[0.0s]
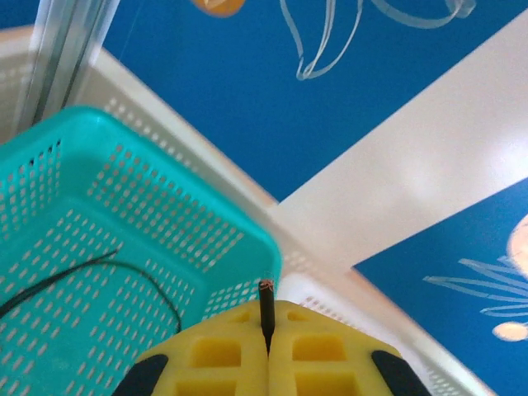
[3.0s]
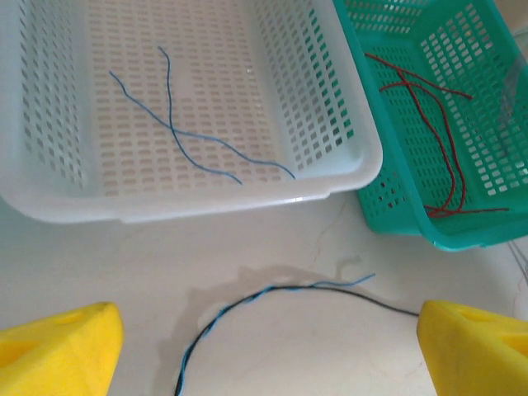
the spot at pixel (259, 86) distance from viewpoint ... 0.372 m
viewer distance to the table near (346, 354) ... 0.307 m
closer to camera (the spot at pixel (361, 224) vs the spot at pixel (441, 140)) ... the spot at pixel (361, 224)
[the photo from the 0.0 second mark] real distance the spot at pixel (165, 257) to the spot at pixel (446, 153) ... 0.318 m
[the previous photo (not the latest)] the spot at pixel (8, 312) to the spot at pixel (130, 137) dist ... 0.184 m
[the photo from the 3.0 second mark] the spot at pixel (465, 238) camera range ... 0.265 m
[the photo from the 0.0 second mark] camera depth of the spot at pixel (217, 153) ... 0.365 m
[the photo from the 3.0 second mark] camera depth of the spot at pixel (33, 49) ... 0.226 m
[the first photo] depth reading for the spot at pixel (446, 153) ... 0.293 m
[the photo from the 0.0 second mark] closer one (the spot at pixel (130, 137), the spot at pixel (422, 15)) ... the spot at pixel (422, 15)
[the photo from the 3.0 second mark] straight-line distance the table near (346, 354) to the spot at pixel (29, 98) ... 0.329 m
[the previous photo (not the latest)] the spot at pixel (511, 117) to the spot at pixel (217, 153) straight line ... 0.275 m
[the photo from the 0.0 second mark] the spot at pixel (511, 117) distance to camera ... 0.262 m
